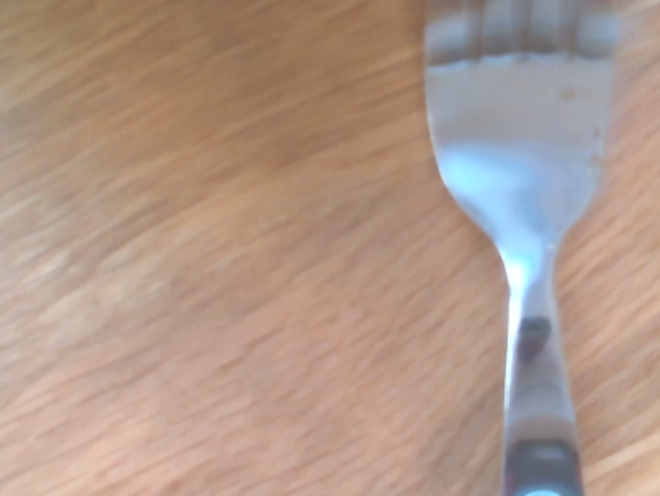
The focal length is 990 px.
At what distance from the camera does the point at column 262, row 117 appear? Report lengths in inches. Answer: 5.3 inches.
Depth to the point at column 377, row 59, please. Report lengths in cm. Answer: 13.6 centimeters.
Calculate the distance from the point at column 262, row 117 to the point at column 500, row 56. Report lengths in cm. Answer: 3.4 centimeters.
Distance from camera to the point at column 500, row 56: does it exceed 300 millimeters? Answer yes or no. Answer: No.
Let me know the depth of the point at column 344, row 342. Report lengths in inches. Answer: 5.5 inches.
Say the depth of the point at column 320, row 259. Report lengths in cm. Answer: 13.7 centimeters.
